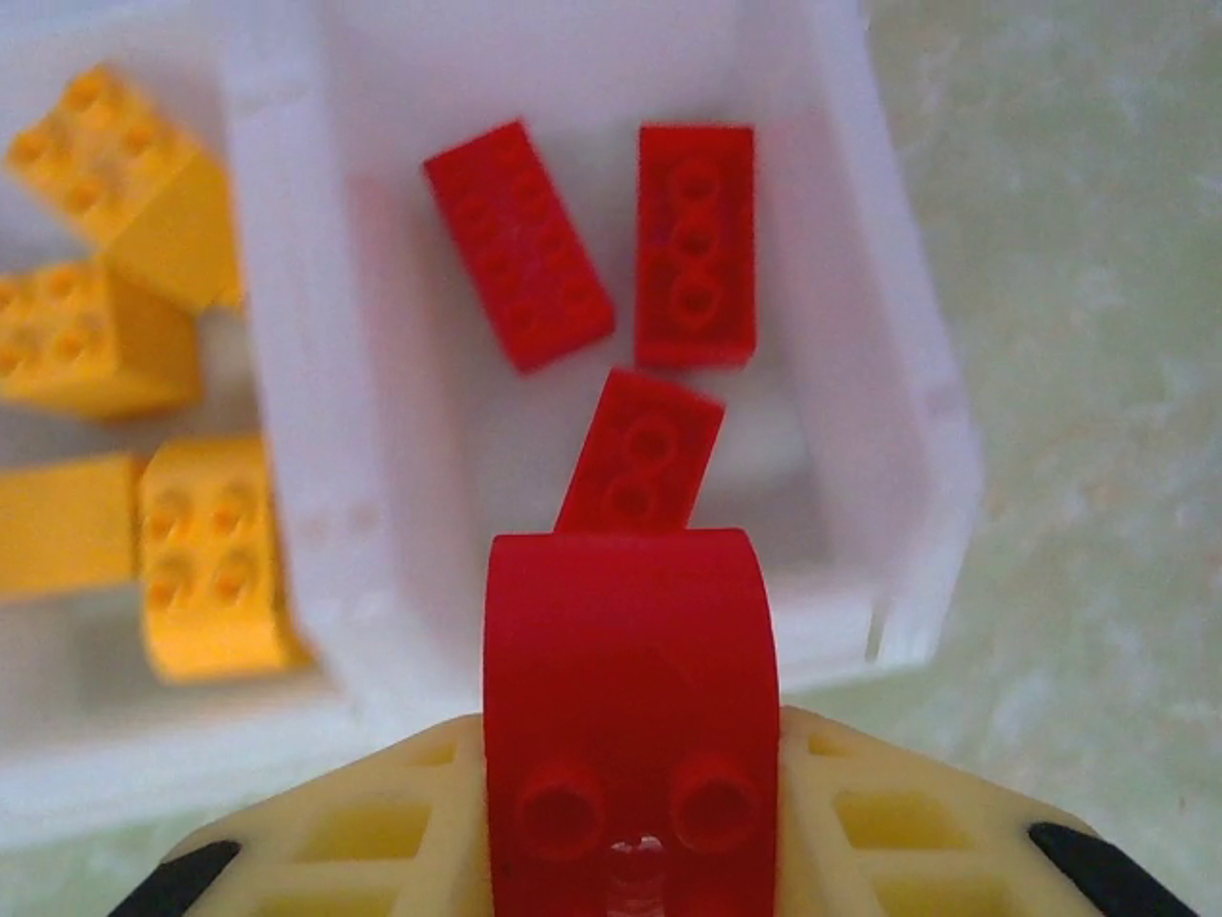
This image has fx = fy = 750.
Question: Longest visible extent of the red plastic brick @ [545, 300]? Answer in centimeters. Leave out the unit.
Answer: 6.5

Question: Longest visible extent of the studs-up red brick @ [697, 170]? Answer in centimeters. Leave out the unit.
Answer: 6.6

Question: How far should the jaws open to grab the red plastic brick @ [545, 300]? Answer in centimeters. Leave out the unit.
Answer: 3.1

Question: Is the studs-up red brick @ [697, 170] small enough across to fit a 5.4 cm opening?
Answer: Yes.

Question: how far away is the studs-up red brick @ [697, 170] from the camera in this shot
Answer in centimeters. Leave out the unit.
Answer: 20.1

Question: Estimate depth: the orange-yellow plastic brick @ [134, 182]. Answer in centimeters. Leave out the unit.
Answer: 15.5

